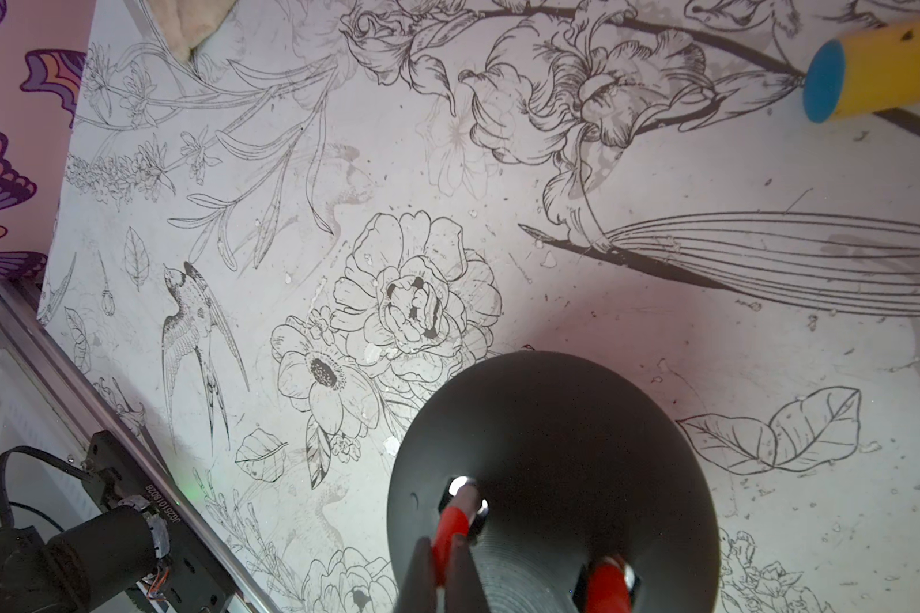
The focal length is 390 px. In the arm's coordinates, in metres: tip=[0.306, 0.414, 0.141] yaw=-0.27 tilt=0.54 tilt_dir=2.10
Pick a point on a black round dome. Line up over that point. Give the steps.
Black round dome: pixel (577, 457)
Spot straight below the gripper: (534, 416)
Error right in the image: about 0.029 m
Error up in the image: about 0.018 m (measured parallel to the ground, though from here the point appears below the landing spot)
Image right, in the arm's axes = (cos(yaw), sin(yaw)) = (cos(-0.27), sin(-0.27)) = (0.964, -0.267)
Image up, in the arm's axes = (-sin(yaw), cos(yaw)) = (0.267, 0.964)
Move = error right * image right + error up * image up = 0.029 * (0.964, -0.267) + 0.018 * (0.267, 0.964) = (0.033, 0.010) m
Target = tip + move = (0.306, 0.414) + (0.033, 0.010) = (0.339, 0.424) m
Length of the move = sqrt(0.033^2 + 0.010^2) = 0.034 m
Lined up before moving (within 0.02 m)? 0.034 >= 0.02, so no
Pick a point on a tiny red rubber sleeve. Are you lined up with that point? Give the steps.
Tiny red rubber sleeve: pixel (607, 610)
Spot straight below the gripper: (534, 416)
Error right in the image: about 0.038 m
Error up in the image: about -0.006 m
Image right, in the arm's axes = (cos(yaw), sin(yaw)) = (cos(-0.27), sin(-0.27)) = (0.964, -0.267)
Image up, in the arm's axes = (-sin(yaw), cos(yaw)) = (0.267, 0.964)
Move = error right * image right + error up * image up = 0.038 * (0.964, -0.267) + (-0.006) * (0.267, 0.964) = (0.035, -0.016) m
Target = tip + move = (0.306, 0.414) + (0.035, -0.016) = (0.341, 0.398) m
Length of the move = sqrt(0.035^2 + (-0.016)^2) = 0.038 m
Lined up (within 0.02 m)? 0.038 >= 0.02, so no
